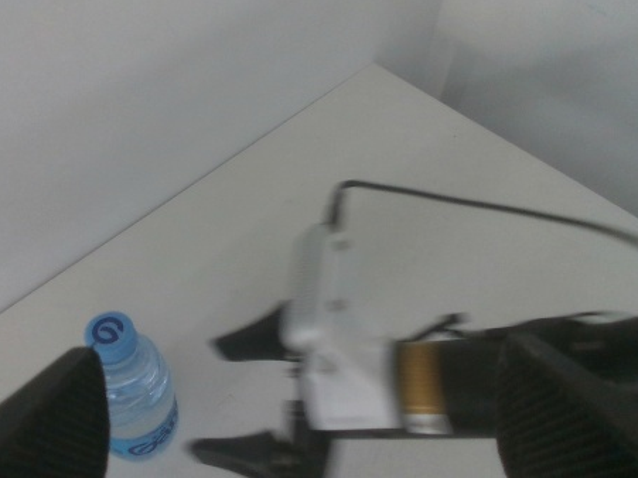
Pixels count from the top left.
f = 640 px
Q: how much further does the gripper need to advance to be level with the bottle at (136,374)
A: roughly 266 mm
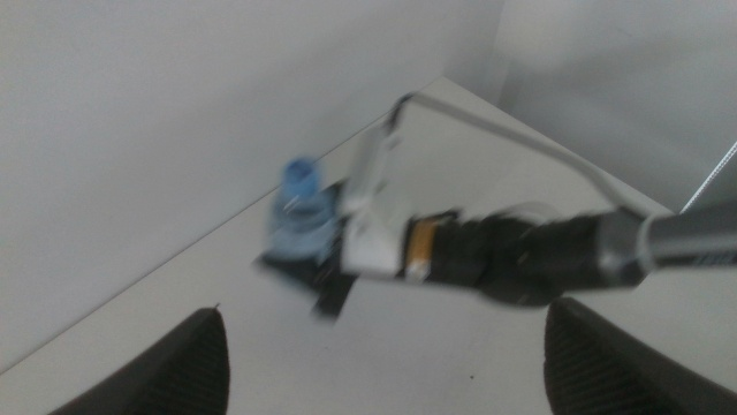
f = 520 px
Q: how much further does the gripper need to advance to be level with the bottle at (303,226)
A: roughly 298 mm
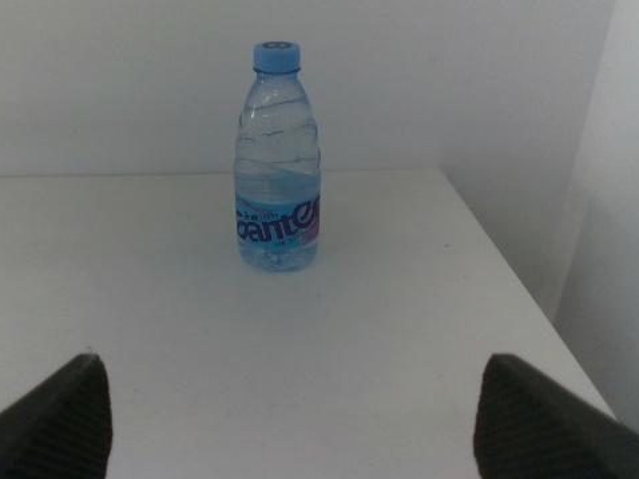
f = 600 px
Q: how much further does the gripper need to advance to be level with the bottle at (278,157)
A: roughly 309 mm
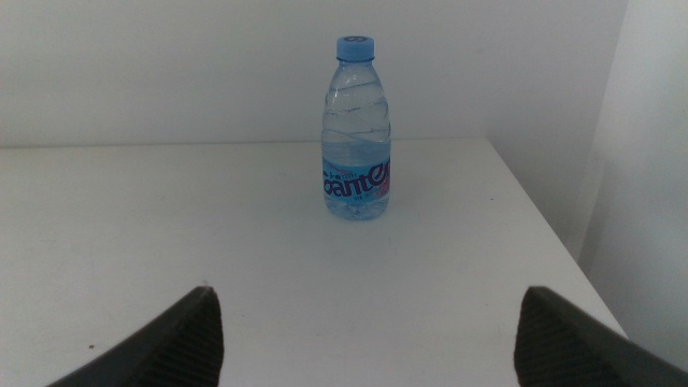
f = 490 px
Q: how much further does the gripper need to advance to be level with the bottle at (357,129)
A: roughly 311 mm
